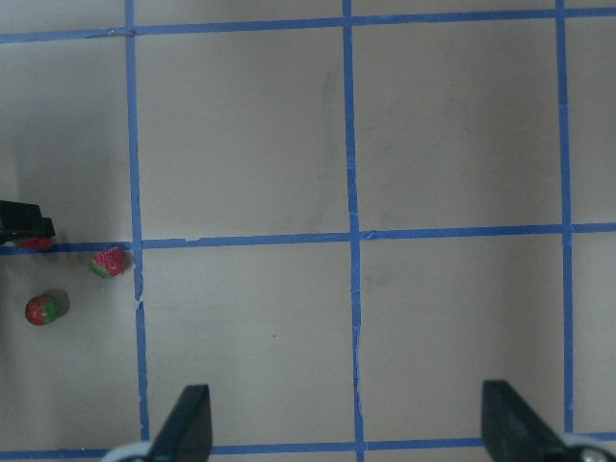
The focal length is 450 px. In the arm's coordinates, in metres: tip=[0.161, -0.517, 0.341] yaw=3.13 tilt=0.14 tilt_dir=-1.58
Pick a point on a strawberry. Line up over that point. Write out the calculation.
Strawberry: at (108, 262)
Where the gripper would land: (324, 295)
Gap right in the image ≈ -0.229 m
Gap up in the image ≈ 0.043 m
Image right, in the arm's axes = (cos(yaw), sin(yaw)) = (cos(3.13), sin(3.13)) = (-1.000, 0.012)
Image up, in the arm's axes = (-sin(yaw), cos(yaw)) = (-0.012, -1.000)
Move = gap right * image right + gap up * image up = -0.229 * (-1.000, 0.012) + 0.043 * (-0.012, -1.000) = (0.228, -0.046) m
New position = tip + move = (0.161, -0.517) + (0.228, -0.046) = (0.389, -0.563) m
Length of the move = sqrt(0.228^2 + (-0.046)^2) = 0.233 m
Already lined up (within 0.02 m)? 0.233 >= 0.02, so no
